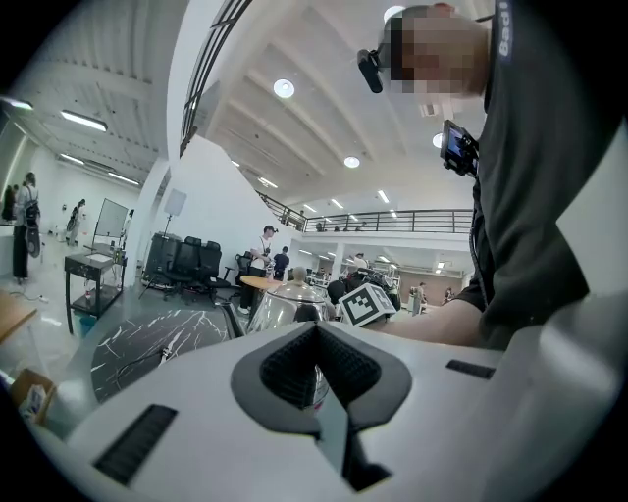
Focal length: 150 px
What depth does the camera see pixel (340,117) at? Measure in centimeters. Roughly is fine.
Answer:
~407 cm
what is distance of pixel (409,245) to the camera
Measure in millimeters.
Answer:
~3930 mm
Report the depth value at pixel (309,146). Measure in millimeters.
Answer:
~5690 mm
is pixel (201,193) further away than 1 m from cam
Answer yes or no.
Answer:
yes
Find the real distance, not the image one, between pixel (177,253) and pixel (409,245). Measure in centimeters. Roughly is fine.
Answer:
~569 cm
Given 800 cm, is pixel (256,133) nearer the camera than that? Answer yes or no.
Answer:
yes
